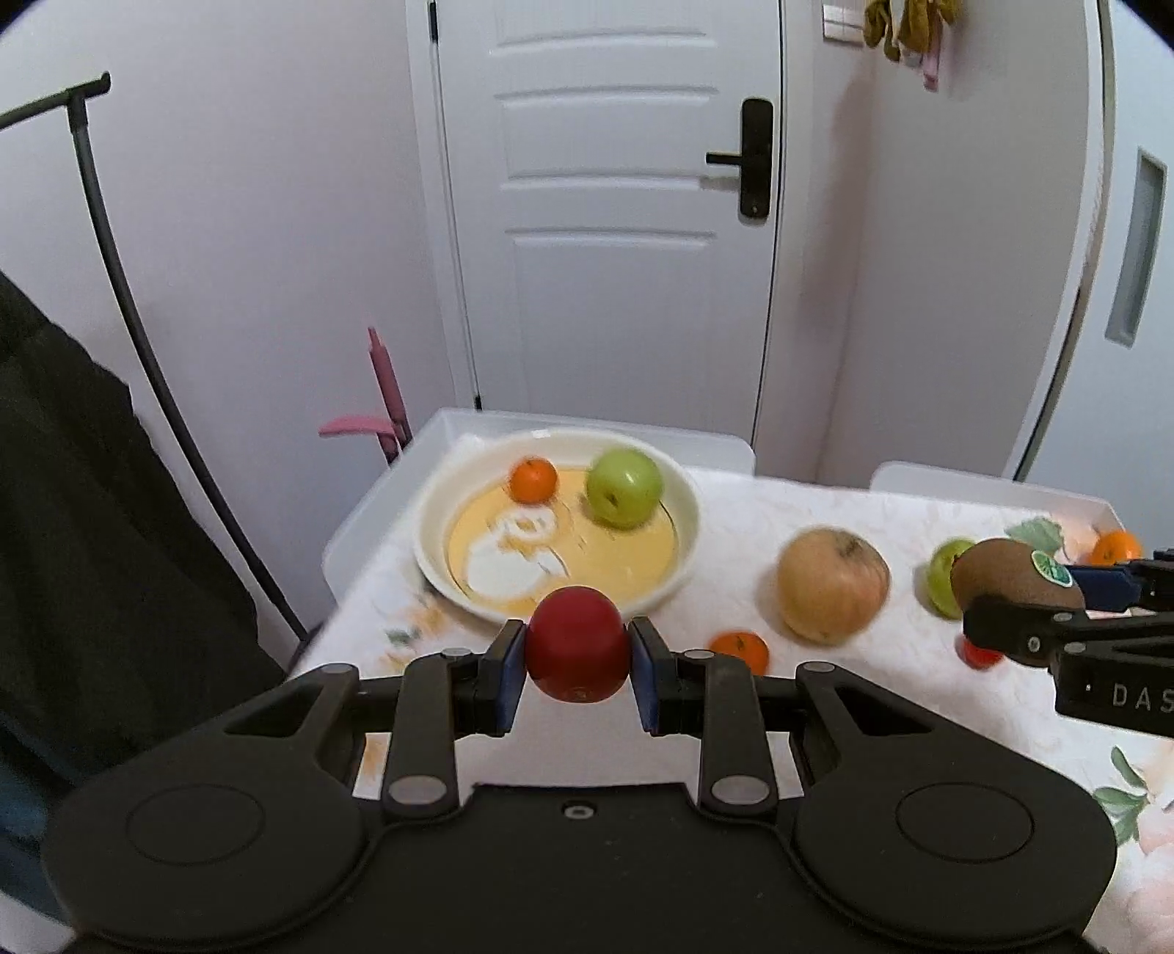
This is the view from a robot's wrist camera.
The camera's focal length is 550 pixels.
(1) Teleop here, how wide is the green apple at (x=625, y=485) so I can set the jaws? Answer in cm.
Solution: Around 5.2 centimetres across.
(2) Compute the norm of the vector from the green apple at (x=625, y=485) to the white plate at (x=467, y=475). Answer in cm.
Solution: 12.8 centimetres
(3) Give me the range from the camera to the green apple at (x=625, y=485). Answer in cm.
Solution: I'd estimate 36.5 centimetres.
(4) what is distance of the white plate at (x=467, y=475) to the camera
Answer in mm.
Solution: The camera is 415 millimetres from the white plate at (x=467, y=475).
